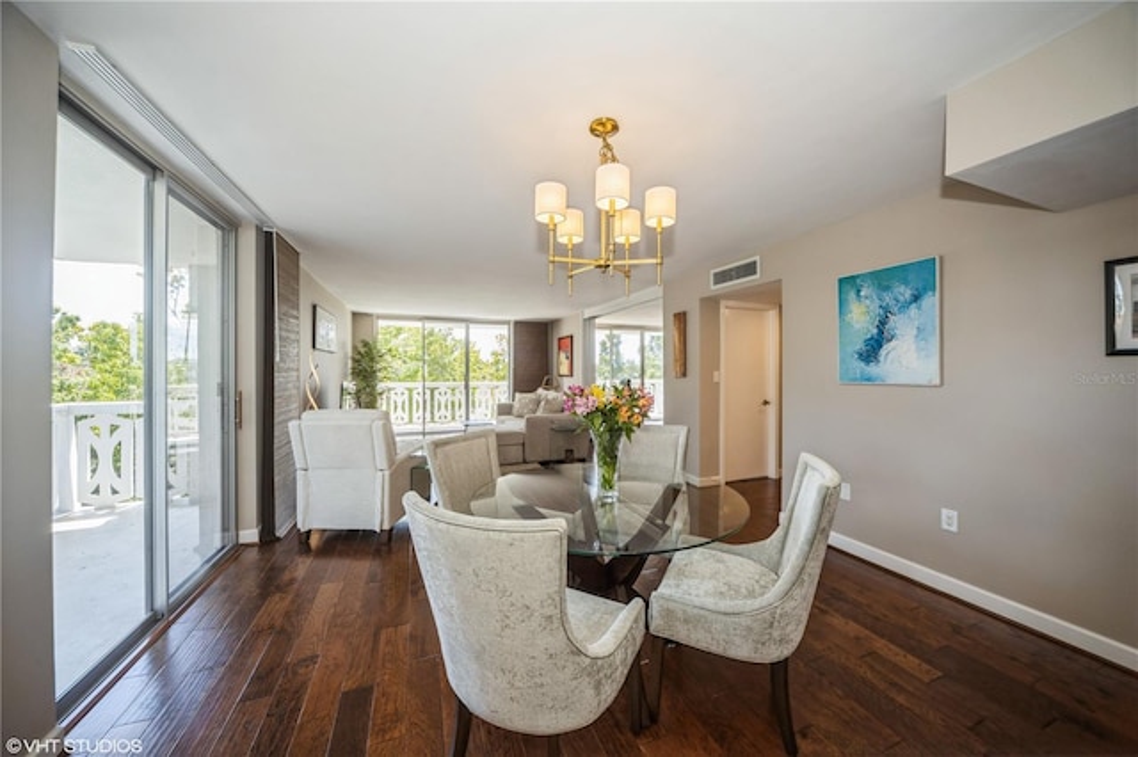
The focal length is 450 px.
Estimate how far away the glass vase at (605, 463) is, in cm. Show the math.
Endpoints: (606, 431), (606, 504)
Physical size ≈ 33.3 cm
Apparent size = 504 − 431 = 73 px
Depth = focal length × physical size ÷ apparent size = 450 × 33.3 ÷ 73 = 205.3 cm
